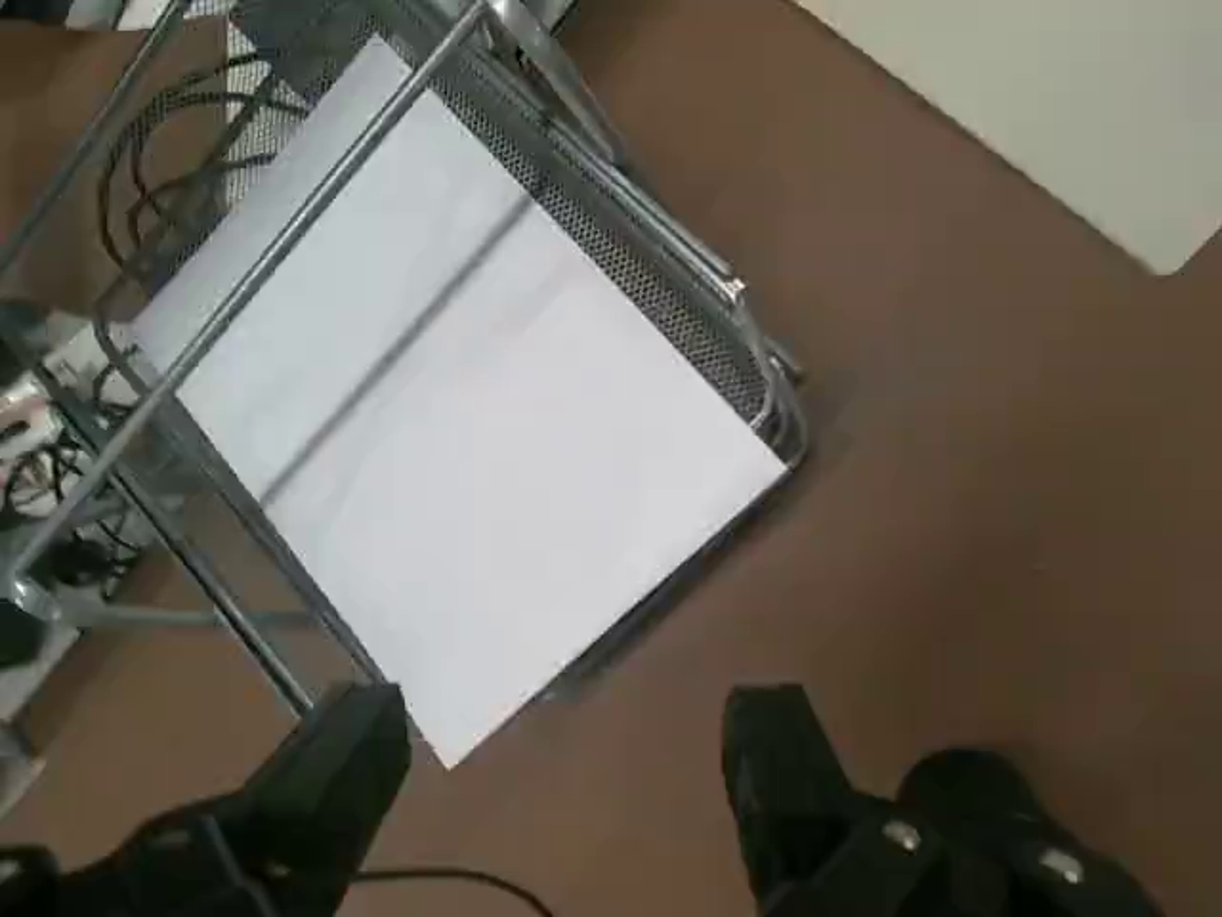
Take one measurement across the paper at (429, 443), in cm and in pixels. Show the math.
Actual size ≈ 20.7 cm
Endpoints: (302, 560), (608, 281)
Size in pixels = √((608 − 302)² + (560 − 281)²) = 414 px
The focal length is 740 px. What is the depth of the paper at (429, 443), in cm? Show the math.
Depth = focal length × actual size / size in pixels = 740 × 20.7 / 414 = 37.0 cm
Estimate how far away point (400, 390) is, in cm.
36.0
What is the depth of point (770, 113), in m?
0.477
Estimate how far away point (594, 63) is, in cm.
50.6
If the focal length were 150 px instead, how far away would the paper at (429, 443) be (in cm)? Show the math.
Depth = focal length × actual size / size in pixels = 150 × 20.7 / 414 = 7.5 cm
